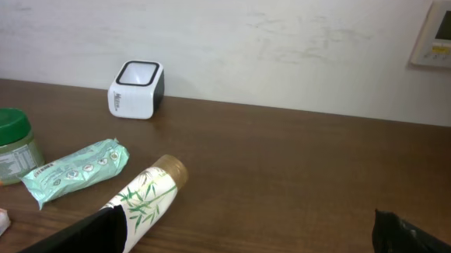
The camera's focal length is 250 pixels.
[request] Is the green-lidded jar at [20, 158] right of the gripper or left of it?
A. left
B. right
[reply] A
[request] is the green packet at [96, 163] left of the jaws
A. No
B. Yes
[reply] B
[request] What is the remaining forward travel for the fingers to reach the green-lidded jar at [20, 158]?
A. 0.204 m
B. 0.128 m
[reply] A
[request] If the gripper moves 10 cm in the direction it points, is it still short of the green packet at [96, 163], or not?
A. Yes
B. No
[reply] A
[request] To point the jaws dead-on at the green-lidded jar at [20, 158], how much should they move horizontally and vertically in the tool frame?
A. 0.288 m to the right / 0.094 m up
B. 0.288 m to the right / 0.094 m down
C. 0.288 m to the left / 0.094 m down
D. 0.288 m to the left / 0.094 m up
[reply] C
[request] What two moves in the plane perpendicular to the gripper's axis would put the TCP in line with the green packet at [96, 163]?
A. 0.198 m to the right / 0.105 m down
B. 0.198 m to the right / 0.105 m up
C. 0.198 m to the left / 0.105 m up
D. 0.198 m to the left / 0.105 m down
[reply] D
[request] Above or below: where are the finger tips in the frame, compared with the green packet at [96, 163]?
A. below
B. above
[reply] A
